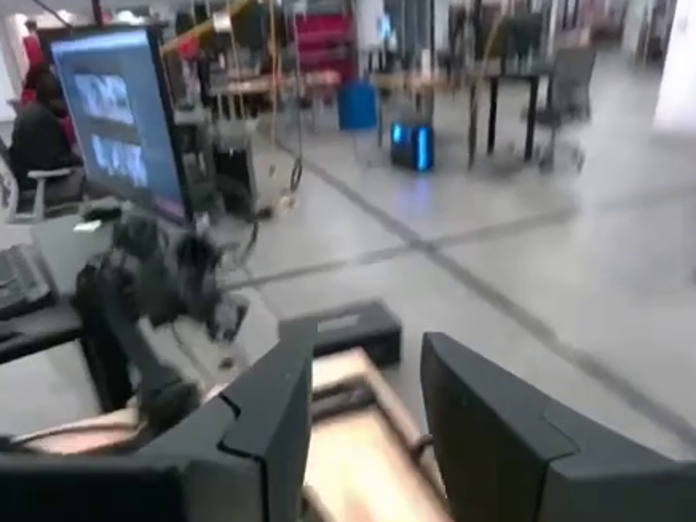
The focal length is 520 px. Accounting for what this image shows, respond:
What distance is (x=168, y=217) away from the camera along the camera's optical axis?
1.20m

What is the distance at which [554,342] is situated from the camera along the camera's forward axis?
2.71 m

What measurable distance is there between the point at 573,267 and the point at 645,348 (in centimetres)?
93.1

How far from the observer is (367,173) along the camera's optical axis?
18.674ft

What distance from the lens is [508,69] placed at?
211.31 inches

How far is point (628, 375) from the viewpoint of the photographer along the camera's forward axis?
7.997 ft

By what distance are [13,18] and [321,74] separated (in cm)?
293.8

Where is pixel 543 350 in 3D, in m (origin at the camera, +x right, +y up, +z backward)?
(0.976, -0.449, -2.642)

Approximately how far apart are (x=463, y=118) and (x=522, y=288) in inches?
139.73

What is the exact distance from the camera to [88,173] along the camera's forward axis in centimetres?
158.2

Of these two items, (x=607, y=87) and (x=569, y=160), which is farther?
(x=607, y=87)

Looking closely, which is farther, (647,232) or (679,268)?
(647,232)

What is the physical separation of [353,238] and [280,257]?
622 mm

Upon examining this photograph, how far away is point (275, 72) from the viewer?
5203mm

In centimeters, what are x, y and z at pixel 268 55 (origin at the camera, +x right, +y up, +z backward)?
(-81.6, 211.3, -526.5)

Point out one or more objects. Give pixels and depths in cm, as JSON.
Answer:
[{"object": "person", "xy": [43, 126], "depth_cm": 269.4}, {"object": "monitor", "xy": [118, 109], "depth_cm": 120.4}]

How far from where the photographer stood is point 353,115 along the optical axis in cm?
587.1
